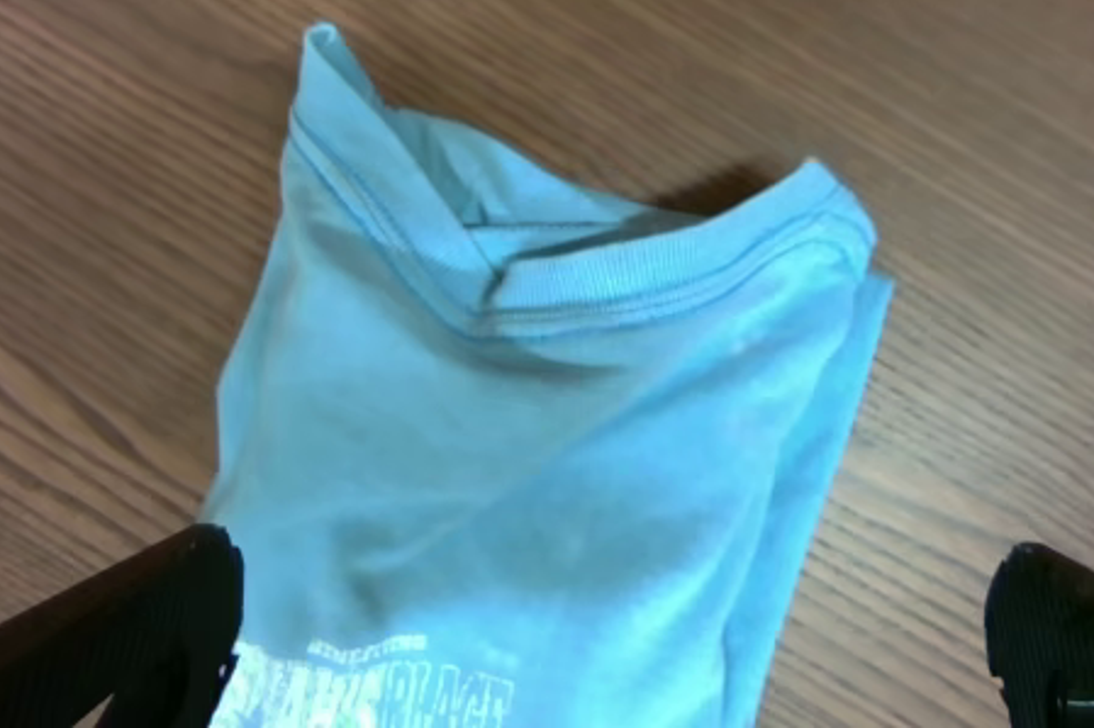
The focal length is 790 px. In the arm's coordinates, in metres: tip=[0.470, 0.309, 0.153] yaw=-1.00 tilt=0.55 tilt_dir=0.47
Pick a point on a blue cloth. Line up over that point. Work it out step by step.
Blue cloth: at (547, 373)
Where the gripper would land: (589, 456)
Offset right in the picture ≈ -0.012 m
Offset up in the picture ≈ 0.022 m
Picture right, in the arm's axes = (cos(yaw), sin(yaw)) = (cos(-1.00), sin(-1.00)) = (0.540, -0.841)
Picture up, in the arm's axes = (-sin(yaw), cos(yaw)) = (0.841, 0.540)
Move = offset right * picture right + offset up * picture up = -0.012 * (0.540, -0.841) + 0.022 * (0.841, 0.540) = (0.012, 0.022) m
Target = tip + move = (0.470, 0.309) + (0.012, 0.022) = (0.482, 0.331) m
Length of the move = sqrt(0.012^2 + 0.022^2) = 0.025 m
Lined up to begin with (within 0.02 m)? 0.025 >= 0.02, so no
